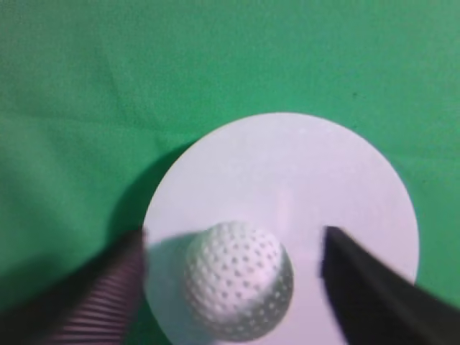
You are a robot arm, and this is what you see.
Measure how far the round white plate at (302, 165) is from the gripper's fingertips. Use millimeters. around 58 millimeters
